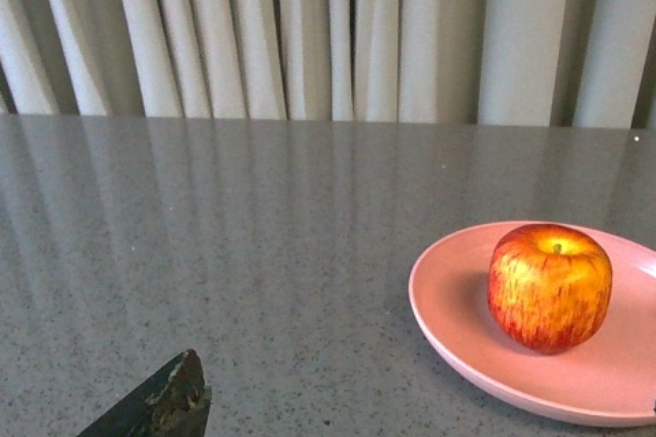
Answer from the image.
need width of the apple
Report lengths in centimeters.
7 cm
